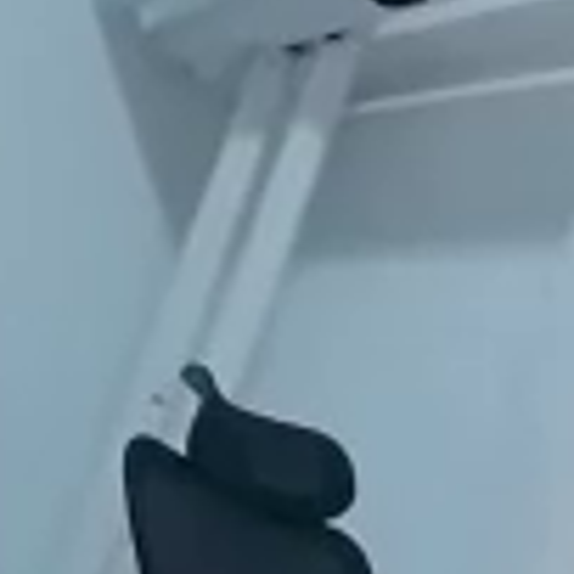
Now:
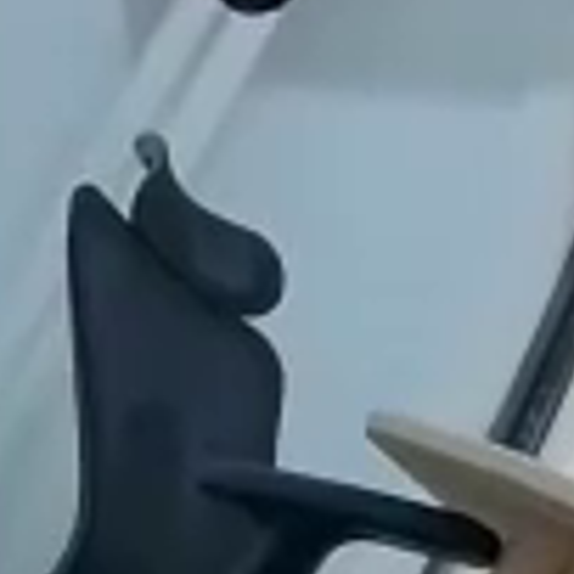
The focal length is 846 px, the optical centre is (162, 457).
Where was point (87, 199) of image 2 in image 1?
[140, 448]
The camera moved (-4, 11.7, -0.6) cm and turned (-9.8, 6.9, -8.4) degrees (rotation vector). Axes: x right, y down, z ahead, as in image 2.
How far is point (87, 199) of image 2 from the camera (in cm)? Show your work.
Same point in image 1: (140, 448)
Lens distortion: too large to triangulate
Depth by eye ≈ 96.8 cm
